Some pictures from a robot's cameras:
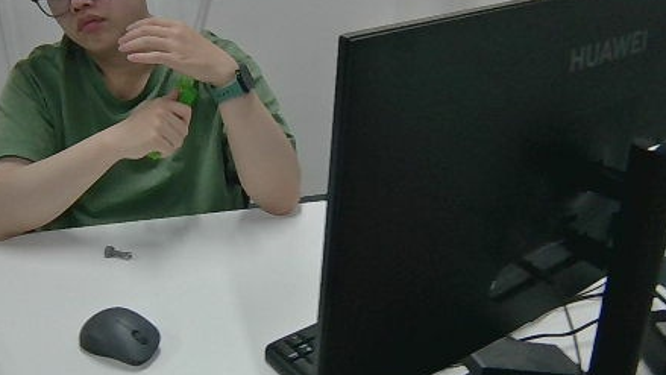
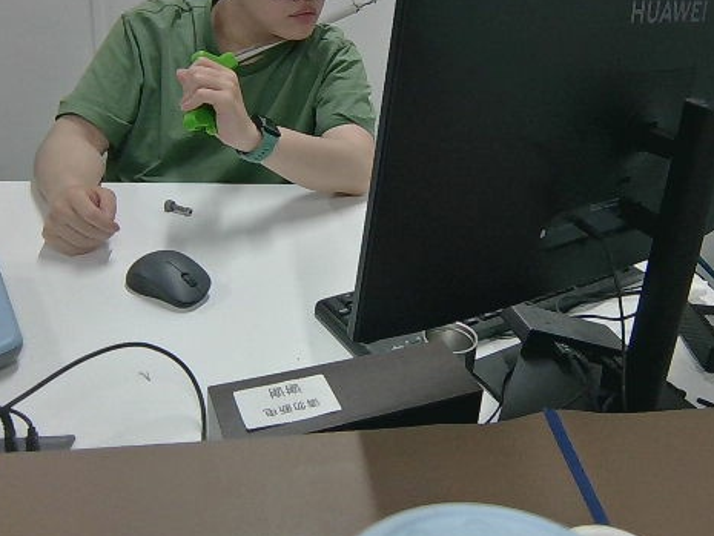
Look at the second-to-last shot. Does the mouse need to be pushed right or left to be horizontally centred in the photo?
right
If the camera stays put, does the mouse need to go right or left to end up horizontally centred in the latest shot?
right
